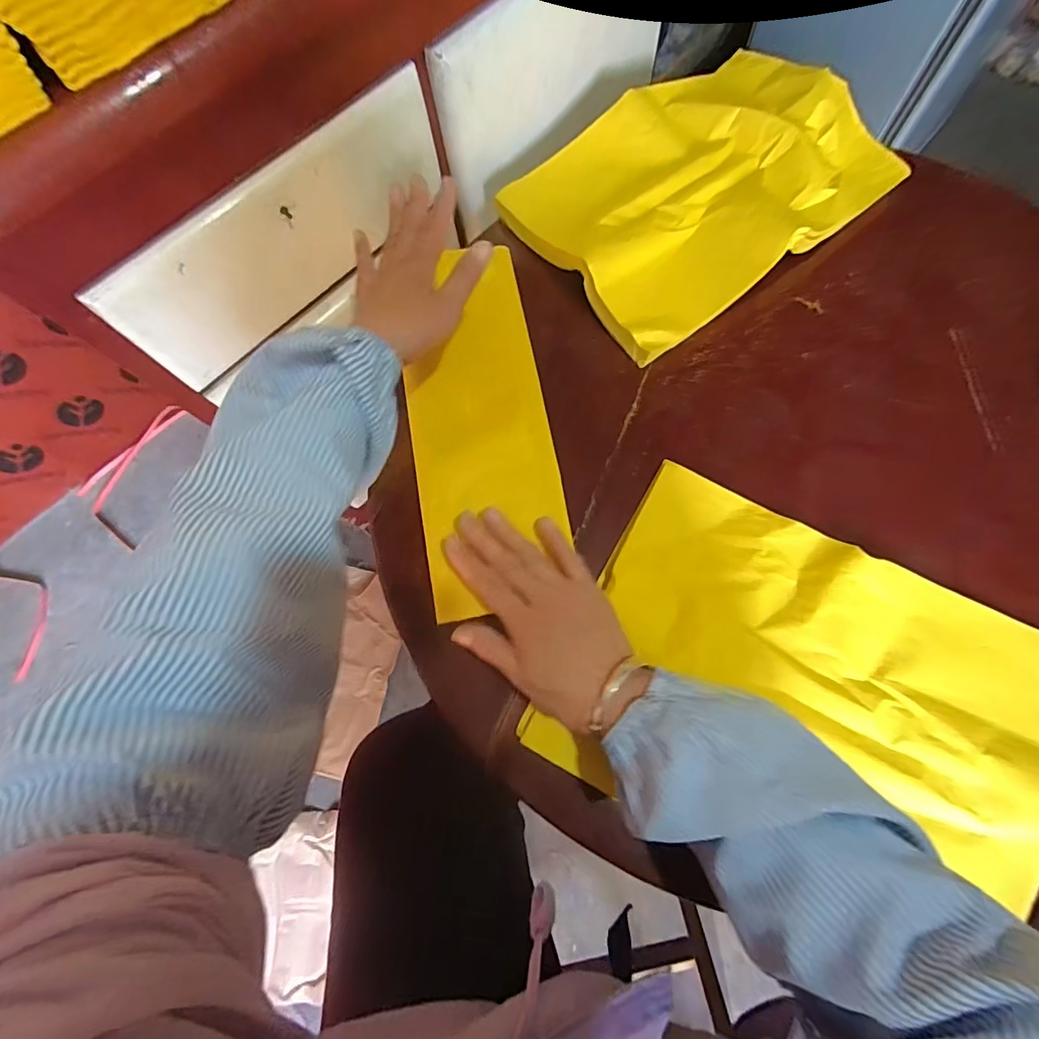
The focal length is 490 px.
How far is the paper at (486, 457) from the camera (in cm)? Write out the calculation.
Edge pixels: (502, 246), (441, 623)
True size ~ 34.4 cm
Size in pixels = sqrt((502 - 441)**2 + (623 - 246)**2) = 382 px
Depth = focal length * true size / size in pixels = 490 * 34.4 / 382 = 44.1 cm
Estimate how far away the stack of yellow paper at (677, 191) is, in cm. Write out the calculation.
Edge pixels: (583, 285), (847, 83)
True size ~ 33.8 cm
Size in pixels = sqrt((847 - 583)**2 + (285 - 83)**2) = 332 px
Depth = focal length * true size / size in pixels = 490 * 33.8 / 332 = 49.9 cm
